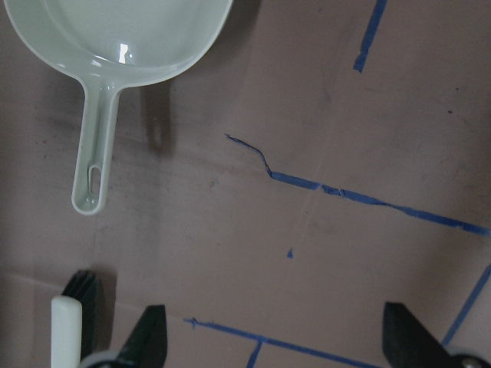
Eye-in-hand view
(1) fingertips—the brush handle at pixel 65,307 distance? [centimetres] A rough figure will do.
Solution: 38 cm, roughly.
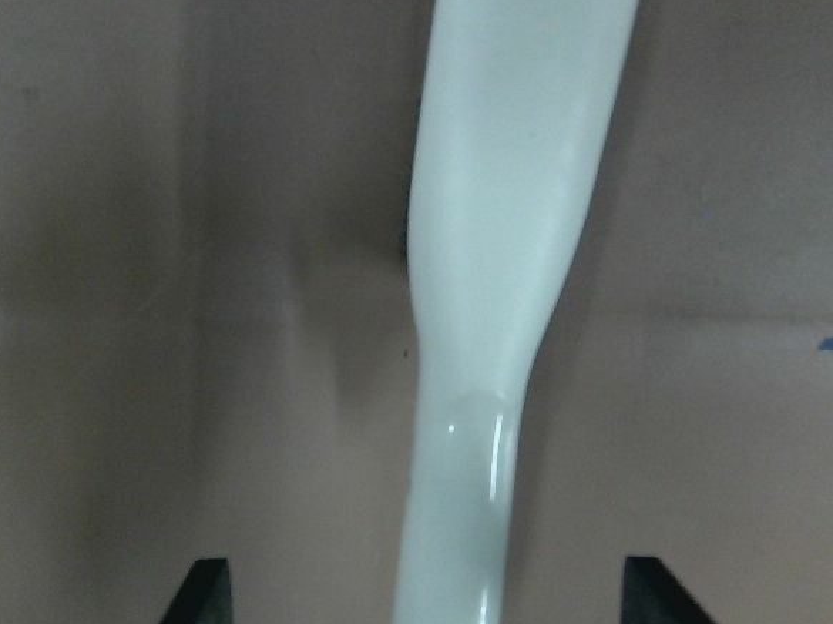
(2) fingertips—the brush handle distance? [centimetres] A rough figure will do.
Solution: 12 cm, roughly.
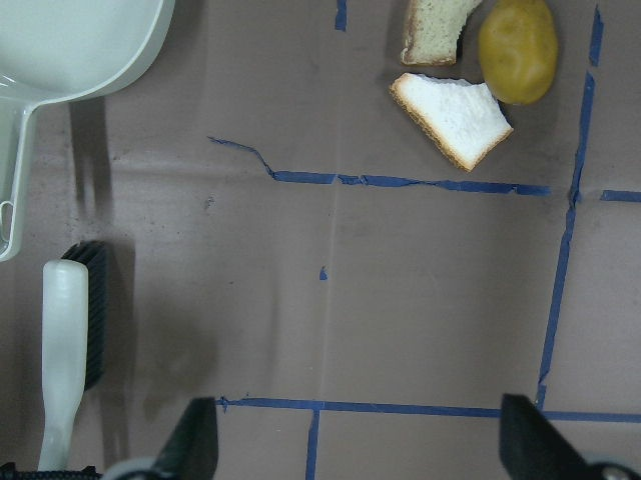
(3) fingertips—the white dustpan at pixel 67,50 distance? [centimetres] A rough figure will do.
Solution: 43 cm, roughly.
